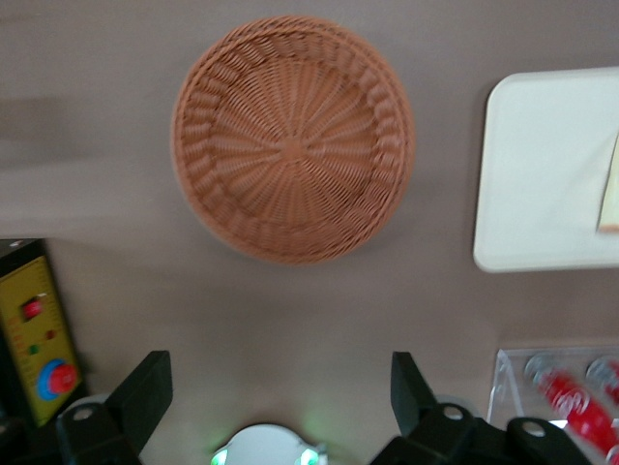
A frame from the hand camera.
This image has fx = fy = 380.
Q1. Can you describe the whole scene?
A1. An empty, round, reddish-brown woven basket sits on a plain greyish surface, with a white tray partly in view to the right holding a pale item at the picture's edge. A clear container with red-labelled bottles is at the lower right, and a black and yellow box with a red button is at the left. Black gripper parts and a white rounded device with green lights show along the bottom.

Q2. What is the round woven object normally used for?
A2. Holding or serving things like bread or fruit

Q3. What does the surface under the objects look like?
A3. A plain, smooth greyish-beige surface

Q4. Depth of the cream tray near [541, 174] from the viewer? (Unit: metres) Digits only.
A4. 0.508

Q5. With point [404, 41] as zero, what's the depth of point [188, 342]? (Unit: metres) Digits only.
A5. 0.157

Q6. How far from the camera would you say the round reddish-brown basket near [293, 150] is? (Unit: metres) Digits only.
A6. 0.493

